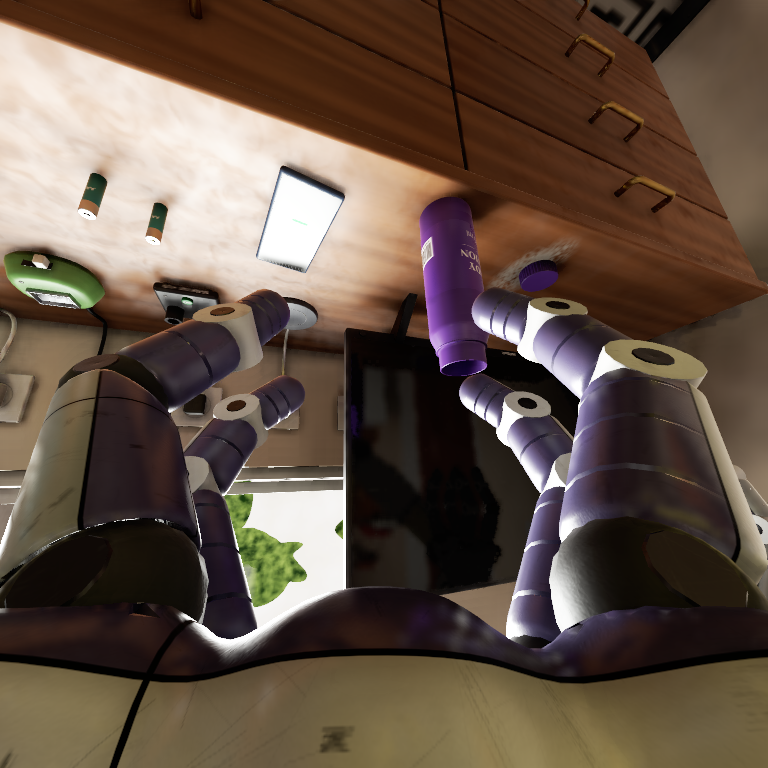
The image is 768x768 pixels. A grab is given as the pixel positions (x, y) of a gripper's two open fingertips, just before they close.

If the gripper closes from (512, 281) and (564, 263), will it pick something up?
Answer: Yes

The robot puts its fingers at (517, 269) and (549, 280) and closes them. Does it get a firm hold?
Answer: Yes

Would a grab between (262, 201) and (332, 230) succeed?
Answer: Yes

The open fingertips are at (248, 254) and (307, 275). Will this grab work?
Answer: No

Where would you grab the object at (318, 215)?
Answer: [[258, 212], [329, 239]]

